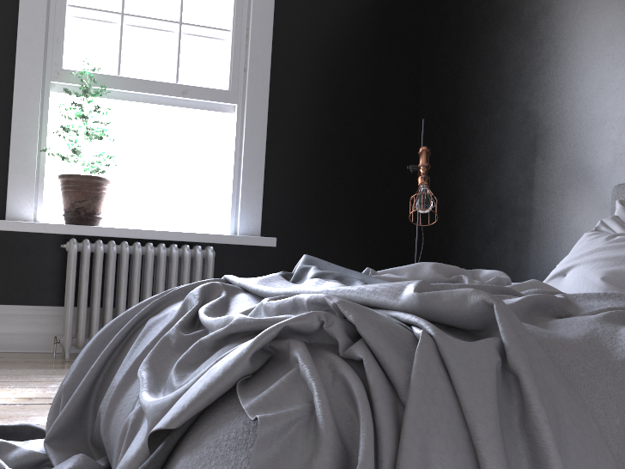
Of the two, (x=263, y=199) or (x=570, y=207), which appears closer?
(x=570, y=207)

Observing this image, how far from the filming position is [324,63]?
20.1 feet

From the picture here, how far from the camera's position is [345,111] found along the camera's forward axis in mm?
6207

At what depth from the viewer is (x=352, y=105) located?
20.4ft

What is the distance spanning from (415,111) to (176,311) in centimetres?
416

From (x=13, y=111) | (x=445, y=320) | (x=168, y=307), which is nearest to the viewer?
(x=445, y=320)

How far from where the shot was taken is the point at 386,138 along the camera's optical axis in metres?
6.36

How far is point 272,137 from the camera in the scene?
5.96 metres

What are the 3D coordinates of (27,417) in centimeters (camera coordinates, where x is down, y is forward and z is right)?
(84, 342, -131)

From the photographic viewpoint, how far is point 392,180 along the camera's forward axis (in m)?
6.38

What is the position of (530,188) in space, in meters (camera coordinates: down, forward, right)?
(-0.30, 5.11, 1.43)

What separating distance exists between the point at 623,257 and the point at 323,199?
2.99 metres

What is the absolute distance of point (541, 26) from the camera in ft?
16.8

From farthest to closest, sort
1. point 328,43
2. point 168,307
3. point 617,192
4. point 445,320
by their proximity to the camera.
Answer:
point 328,43 > point 617,192 > point 168,307 > point 445,320

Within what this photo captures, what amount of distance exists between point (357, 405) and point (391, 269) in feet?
6.01

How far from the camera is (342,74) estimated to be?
619 cm

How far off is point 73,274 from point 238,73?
6.41 ft

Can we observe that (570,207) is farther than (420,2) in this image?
No

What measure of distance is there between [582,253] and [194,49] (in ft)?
10.7

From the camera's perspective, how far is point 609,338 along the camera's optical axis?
6.95 feet

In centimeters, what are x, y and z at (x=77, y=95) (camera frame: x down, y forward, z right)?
(-95, 513, -161)

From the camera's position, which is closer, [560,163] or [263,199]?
[560,163]

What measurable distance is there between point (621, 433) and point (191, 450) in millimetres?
1002
